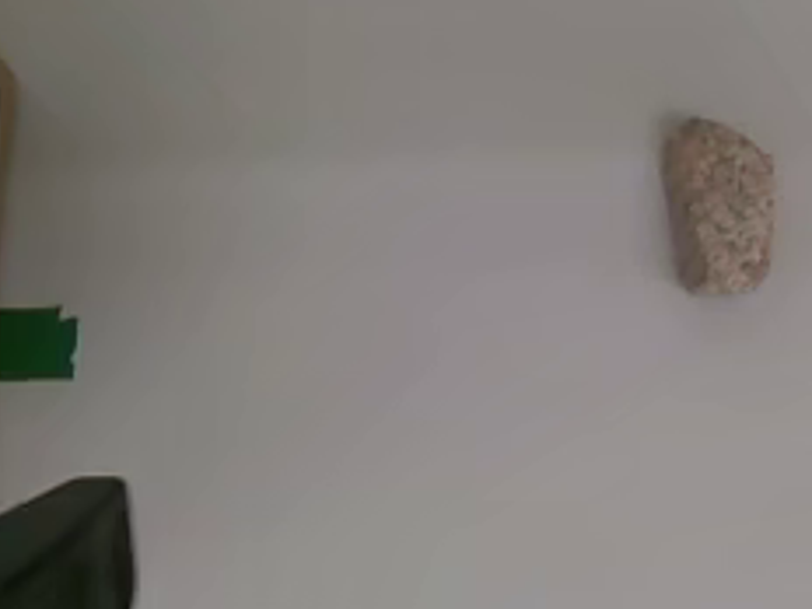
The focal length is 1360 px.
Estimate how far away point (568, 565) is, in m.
0.396
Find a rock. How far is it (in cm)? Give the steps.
Position in the image: (722, 180)
Endpoints: (721, 127), (721, 295)
Apparent size = 295 - 127 = 168 px
Actual size: about 5.4 cm
Distance = focal length * actual size / apparent size = 1360 * 5.4 / 168 = 43.7 cm
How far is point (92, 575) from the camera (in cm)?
9.7
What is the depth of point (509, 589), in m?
0.394
